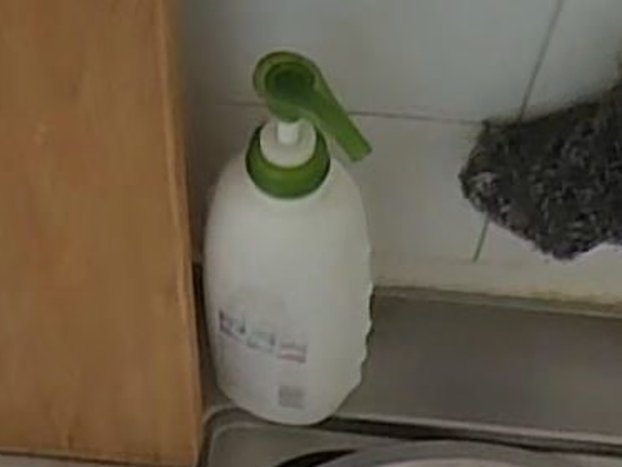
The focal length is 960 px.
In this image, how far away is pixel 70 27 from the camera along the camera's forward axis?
0.366 meters

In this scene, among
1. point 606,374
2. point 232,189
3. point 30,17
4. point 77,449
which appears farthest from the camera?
point 606,374

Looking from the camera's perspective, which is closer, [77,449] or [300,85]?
[300,85]

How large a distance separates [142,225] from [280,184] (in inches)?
2.67

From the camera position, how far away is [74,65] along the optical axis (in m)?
0.380

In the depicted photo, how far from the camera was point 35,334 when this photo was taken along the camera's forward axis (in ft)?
1.696

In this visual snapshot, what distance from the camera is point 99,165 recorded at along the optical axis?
1.372 ft

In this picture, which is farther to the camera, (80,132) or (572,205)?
(572,205)

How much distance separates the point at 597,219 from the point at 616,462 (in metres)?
0.236

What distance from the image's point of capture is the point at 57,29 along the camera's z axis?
0.368m

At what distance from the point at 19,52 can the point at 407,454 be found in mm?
372

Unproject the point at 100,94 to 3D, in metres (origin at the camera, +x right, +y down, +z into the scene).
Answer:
(-0.086, -0.057, 0.389)

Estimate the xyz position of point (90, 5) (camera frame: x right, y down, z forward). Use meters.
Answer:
(-0.082, -0.085, 0.357)

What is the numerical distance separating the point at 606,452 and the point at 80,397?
34.7cm

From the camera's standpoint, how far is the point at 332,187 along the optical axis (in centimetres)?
45.2

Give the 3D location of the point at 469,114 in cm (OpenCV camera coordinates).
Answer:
(8.4, -6.3, 51.1)

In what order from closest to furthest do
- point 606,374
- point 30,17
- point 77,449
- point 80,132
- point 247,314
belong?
1. point 30,17
2. point 80,132
3. point 247,314
4. point 77,449
5. point 606,374

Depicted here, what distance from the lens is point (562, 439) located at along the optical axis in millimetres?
645

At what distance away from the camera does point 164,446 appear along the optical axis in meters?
0.582

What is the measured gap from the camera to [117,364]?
20.94 inches

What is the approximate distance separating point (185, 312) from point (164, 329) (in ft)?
0.052

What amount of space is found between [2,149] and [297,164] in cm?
12.9

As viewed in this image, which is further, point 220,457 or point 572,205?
point 220,457
